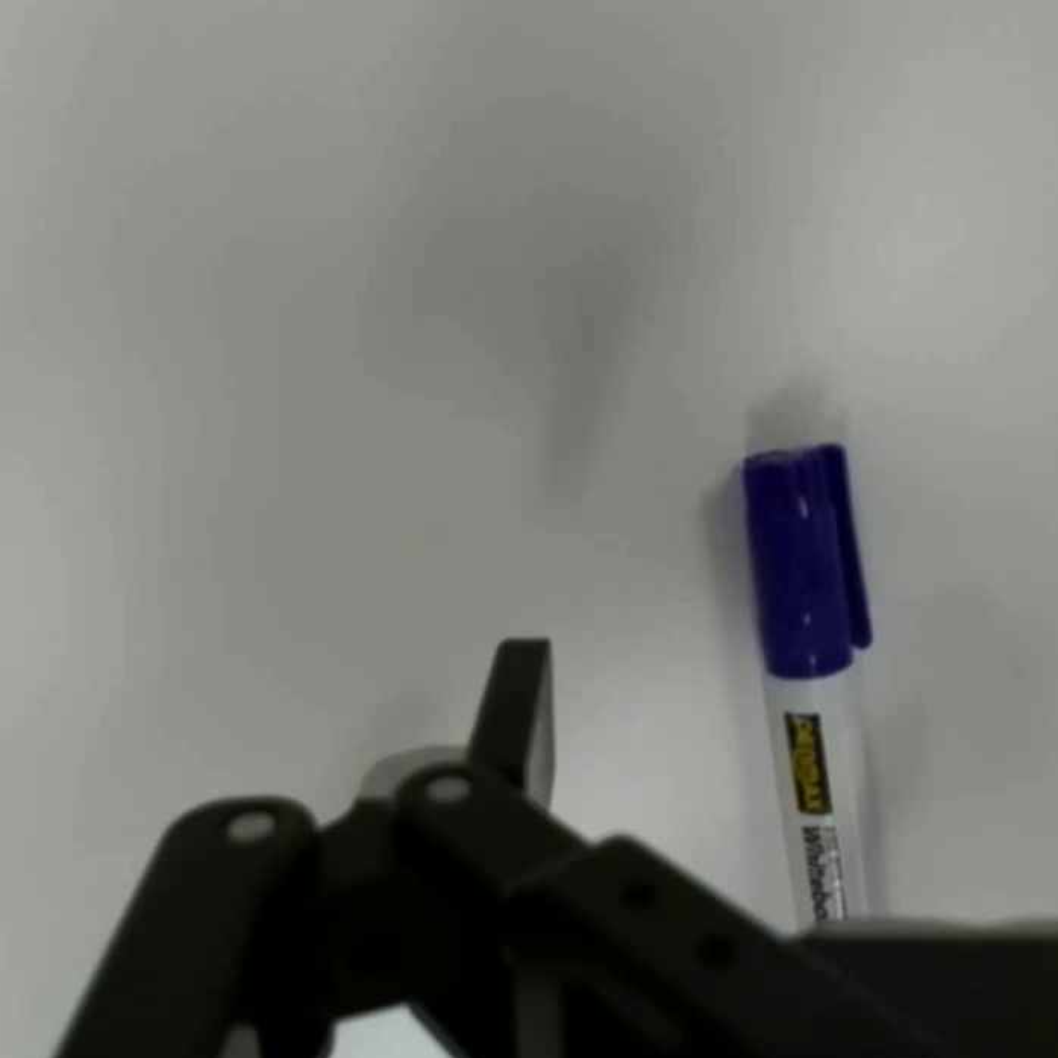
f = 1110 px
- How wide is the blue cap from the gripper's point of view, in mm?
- 19 millimetres
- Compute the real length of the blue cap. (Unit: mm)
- 40 millimetres
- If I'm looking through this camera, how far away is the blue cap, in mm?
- 193 millimetres
